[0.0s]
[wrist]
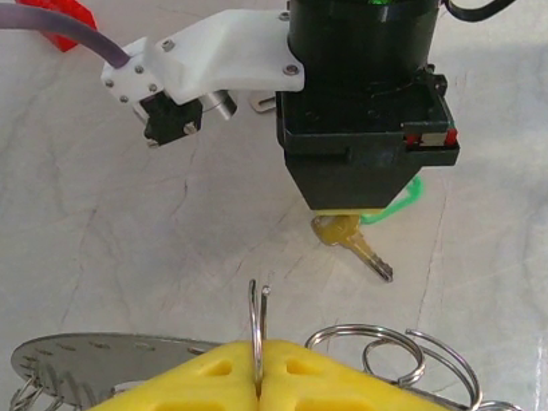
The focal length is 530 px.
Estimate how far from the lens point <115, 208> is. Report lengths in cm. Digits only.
30.1
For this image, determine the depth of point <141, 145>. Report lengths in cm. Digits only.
32.7
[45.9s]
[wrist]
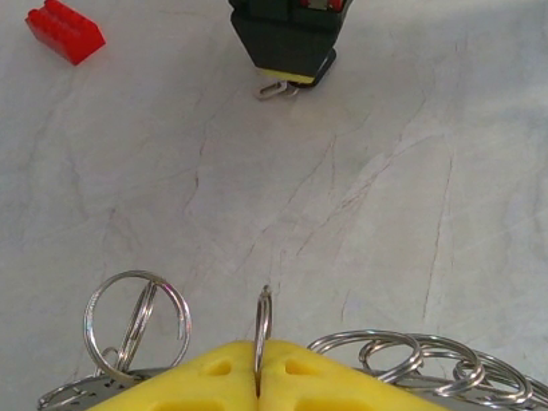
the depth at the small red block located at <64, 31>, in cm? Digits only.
38.8
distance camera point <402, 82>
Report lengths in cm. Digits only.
33.9
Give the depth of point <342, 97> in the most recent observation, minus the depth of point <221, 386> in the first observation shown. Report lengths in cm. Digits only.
26.4
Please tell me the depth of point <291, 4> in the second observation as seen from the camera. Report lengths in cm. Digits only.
24.3
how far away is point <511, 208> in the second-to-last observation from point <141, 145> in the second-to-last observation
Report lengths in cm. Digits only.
22.1
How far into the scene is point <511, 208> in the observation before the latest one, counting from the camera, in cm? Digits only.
29.9
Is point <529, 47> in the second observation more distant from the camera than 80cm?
Nope
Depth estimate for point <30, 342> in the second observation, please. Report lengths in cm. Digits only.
27.8
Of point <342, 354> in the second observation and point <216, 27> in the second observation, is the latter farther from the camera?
Yep
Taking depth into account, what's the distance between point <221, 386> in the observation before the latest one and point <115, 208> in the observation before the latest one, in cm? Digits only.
24.2
